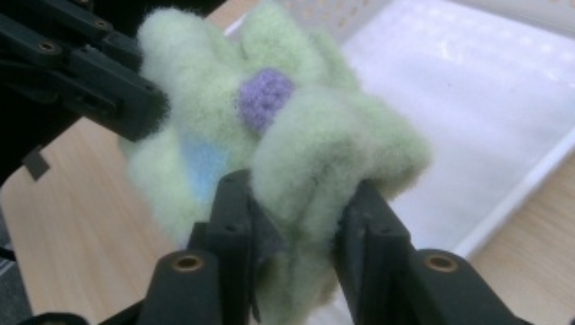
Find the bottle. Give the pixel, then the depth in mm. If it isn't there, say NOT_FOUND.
NOT_FOUND
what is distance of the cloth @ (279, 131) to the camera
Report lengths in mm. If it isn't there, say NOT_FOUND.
82
